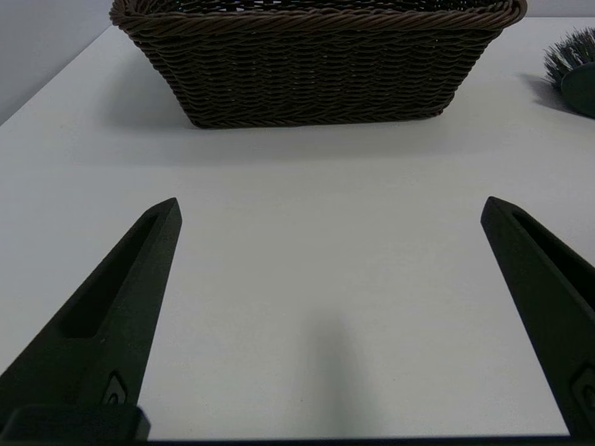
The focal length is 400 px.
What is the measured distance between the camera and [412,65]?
309mm

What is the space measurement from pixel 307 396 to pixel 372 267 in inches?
3.40

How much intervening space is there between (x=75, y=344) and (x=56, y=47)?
0.51 metres

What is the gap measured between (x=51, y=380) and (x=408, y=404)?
155 mm

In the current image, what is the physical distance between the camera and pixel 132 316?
84 millimetres

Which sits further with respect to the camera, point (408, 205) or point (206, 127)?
point (206, 127)

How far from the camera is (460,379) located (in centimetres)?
18.5

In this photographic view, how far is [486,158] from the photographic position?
318 mm

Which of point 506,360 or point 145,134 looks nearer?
point 506,360

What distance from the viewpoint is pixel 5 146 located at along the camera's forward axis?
356mm

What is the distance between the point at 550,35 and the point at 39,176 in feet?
2.02

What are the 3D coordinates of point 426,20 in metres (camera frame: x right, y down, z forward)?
(0.089, -0.139, 0.272)

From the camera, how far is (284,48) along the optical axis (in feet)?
0.95

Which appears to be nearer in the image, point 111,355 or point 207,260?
point 111,355

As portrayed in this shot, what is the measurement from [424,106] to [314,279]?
0.675ft

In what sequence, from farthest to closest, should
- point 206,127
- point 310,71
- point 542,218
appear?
point 206,127 > point 310,71 > point 542,218

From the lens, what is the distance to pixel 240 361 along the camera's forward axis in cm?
19.6

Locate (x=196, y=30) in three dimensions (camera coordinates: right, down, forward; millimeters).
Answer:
(-69, -131, 274)

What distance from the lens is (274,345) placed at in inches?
7.94

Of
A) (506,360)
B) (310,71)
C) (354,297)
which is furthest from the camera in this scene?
(310,71)

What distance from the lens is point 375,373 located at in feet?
0.62

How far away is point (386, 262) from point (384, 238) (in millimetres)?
20

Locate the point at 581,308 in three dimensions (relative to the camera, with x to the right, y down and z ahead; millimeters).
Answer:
(55, 17, 76)
